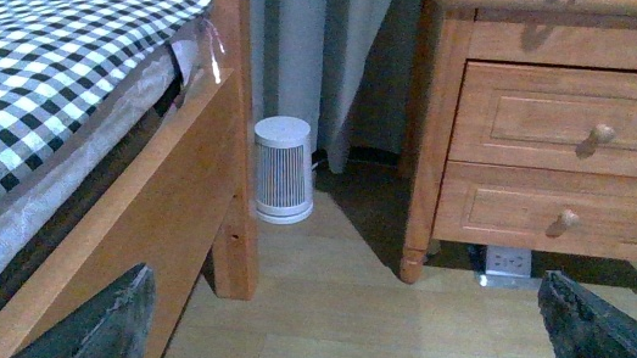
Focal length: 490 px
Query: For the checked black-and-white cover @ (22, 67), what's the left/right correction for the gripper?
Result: Roughly 178 millimeters to the left.
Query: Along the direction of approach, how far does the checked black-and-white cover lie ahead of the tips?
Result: 210 millimeters in the pointing direction.
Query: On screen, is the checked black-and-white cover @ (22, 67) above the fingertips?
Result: Yes.
